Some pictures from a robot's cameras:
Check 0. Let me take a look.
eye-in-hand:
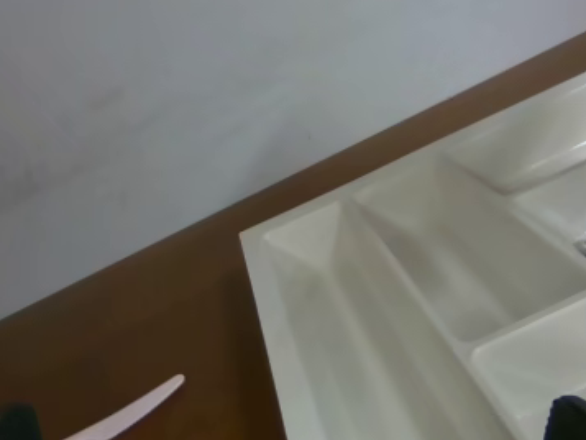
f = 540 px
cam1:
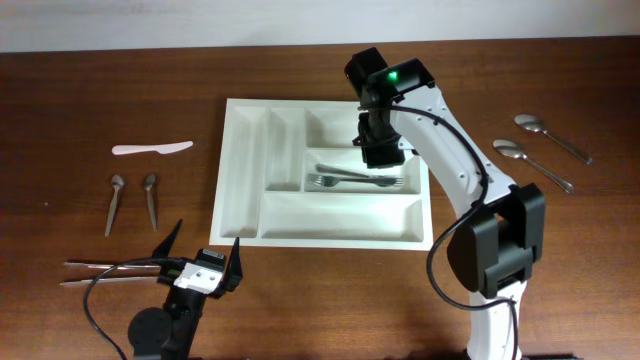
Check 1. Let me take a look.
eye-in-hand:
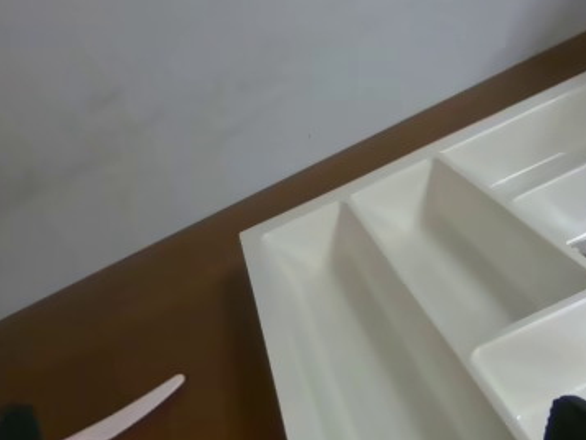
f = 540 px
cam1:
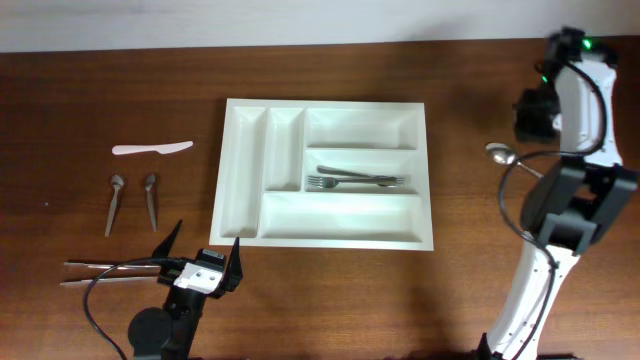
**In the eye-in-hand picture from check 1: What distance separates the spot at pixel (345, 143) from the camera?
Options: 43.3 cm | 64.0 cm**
64.0 cm

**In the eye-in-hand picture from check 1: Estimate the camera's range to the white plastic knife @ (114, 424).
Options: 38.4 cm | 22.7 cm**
38.4 cm

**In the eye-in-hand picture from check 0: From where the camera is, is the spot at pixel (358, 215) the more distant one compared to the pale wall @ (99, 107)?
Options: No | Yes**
No

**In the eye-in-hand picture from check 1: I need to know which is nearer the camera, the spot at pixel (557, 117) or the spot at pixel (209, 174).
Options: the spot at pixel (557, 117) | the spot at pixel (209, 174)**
the spot at pixel (557, 117)

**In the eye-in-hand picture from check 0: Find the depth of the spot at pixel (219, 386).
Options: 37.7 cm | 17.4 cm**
37.7 cm

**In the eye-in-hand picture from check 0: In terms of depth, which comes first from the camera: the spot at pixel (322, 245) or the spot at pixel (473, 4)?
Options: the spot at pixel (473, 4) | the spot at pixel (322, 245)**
the spot at pixel (322, 245)

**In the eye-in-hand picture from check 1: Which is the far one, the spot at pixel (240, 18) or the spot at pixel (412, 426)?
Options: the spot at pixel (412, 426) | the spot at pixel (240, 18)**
the spot at pixel (240, 18)

